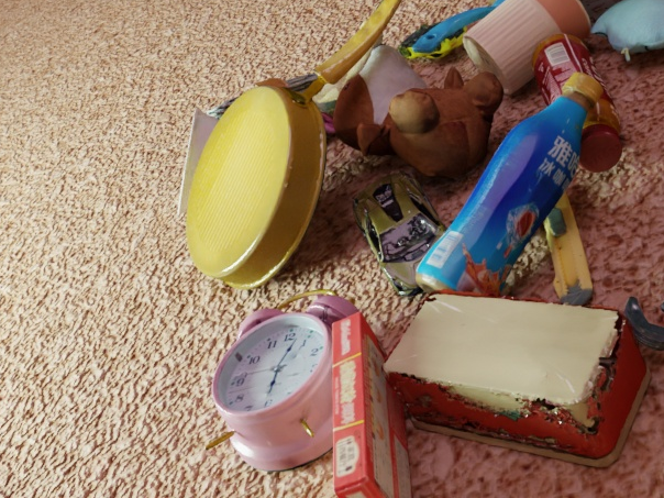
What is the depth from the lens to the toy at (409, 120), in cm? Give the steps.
Edges: (339, 90), (490, 134)
True span across the view ≈ 15.5 cm
Apparent span = √((490 - 339)² + (134 - 90)²) = 157 px
Focal length ≈ 1010 px
Distance from the camera = focal length · true span / apparent span = 1010 · 15.5 / 157 = 99.7 cm
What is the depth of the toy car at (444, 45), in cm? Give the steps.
Edges: (399, 45), (462, 45)
True span across the view ≈ 7.3 cm
Apparent span = 462 - 399 = 63 px
Distance from the camera = focal length · true span / apparent span = 1010 · 7.3 / 63 = 117.0 cm
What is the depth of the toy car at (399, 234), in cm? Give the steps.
Edges: (364, 190), (420, 292)
True span across the view ≈ 10.3 cm
Apparent span = √((420 - 364)² + (292 - 190)²) = 116 px
Distance from the camera = focal length · true span / apparent span = 1010 · 10.3 / 116 = 89.7 cm
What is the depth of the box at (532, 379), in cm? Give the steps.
Edges: (396, 343), (642, 396)
True span across the view ≈ 17.0 cm
Apparent span = √((642 - 396)² + (396 - 343)²) = 252 px
Distance from the camera = focal length · true span / apparent span = 1010 · 17.0 / 252 = 68.1 cm
